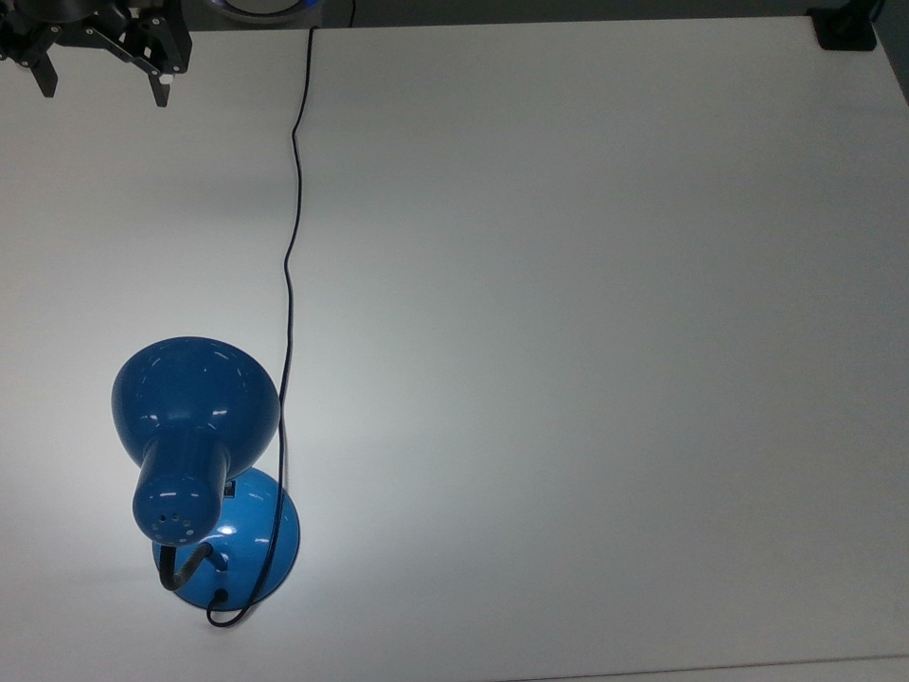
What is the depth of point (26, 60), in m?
0.647
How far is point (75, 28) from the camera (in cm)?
61.0
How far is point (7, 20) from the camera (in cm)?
63.7
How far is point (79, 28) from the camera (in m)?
0.610
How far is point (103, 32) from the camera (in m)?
0.605
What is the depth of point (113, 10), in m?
0.590
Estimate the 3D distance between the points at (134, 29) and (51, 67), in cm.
9.4
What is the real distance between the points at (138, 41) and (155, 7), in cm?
4.4
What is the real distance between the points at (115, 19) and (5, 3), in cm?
8.2
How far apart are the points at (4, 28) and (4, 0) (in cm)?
4.8
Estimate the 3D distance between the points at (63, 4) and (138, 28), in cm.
8.3
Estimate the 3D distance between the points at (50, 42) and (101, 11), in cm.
5.3
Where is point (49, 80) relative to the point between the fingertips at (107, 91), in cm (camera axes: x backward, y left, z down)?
1.2, 4.3, -0.6
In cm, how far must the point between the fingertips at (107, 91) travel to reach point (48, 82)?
4.6
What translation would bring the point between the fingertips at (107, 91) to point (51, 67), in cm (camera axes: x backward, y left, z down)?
0.9, 4.3, -1.7
